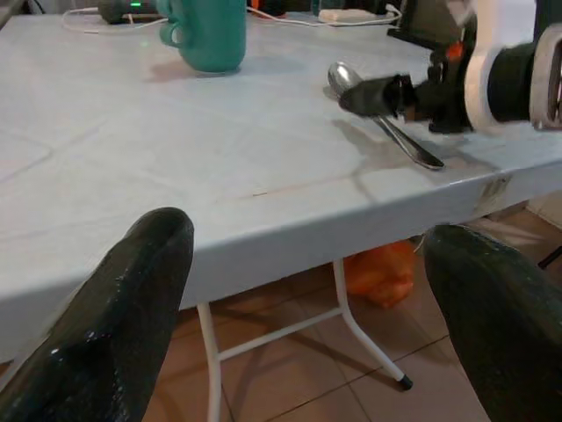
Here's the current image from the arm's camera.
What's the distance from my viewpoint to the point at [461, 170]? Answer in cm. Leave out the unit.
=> 24.7
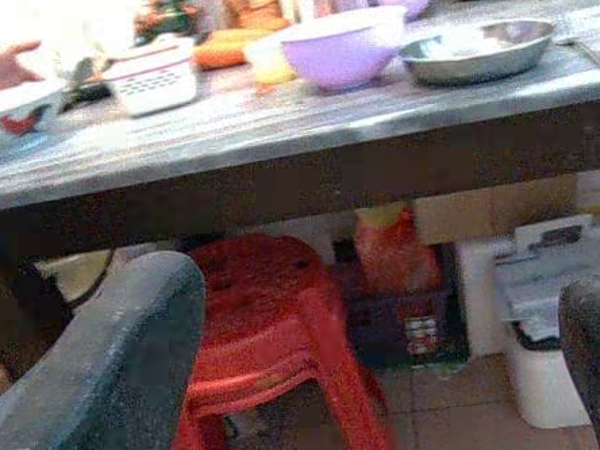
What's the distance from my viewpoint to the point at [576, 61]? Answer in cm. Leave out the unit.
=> 49.2
